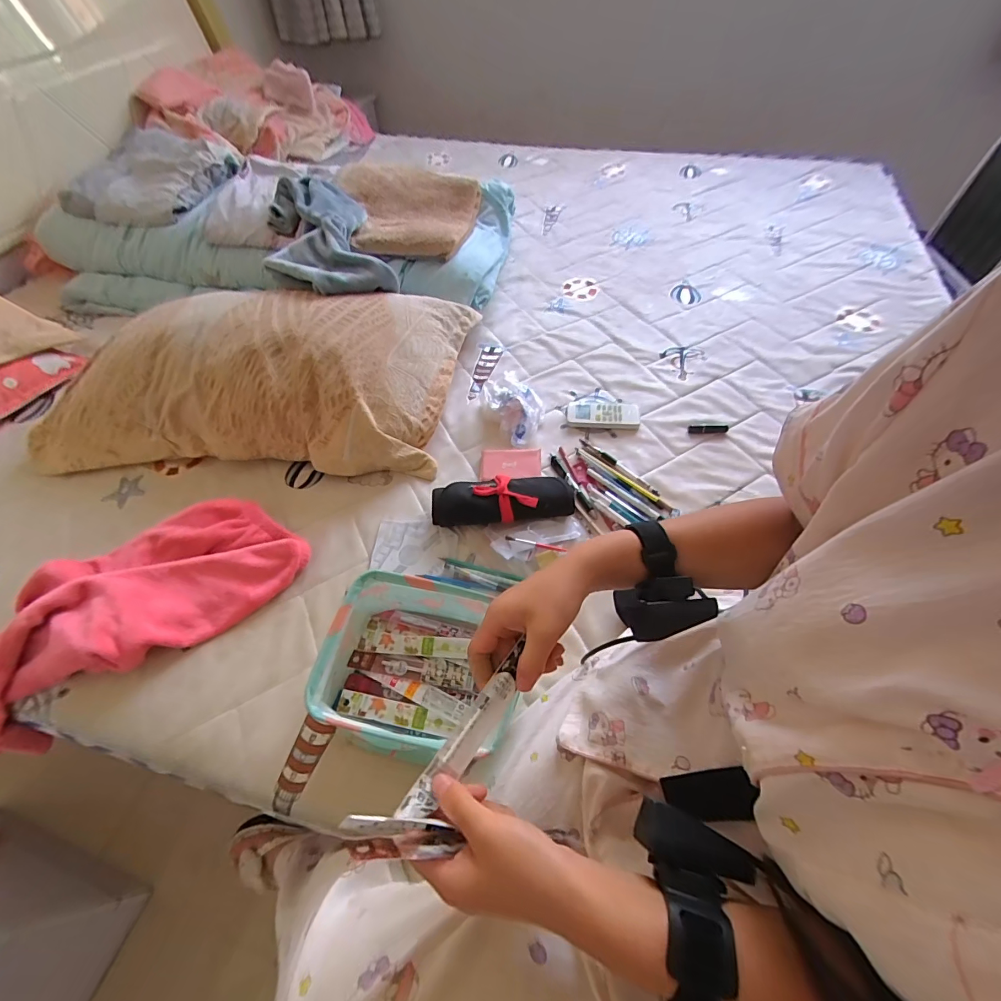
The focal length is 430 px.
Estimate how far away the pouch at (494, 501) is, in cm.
66.3
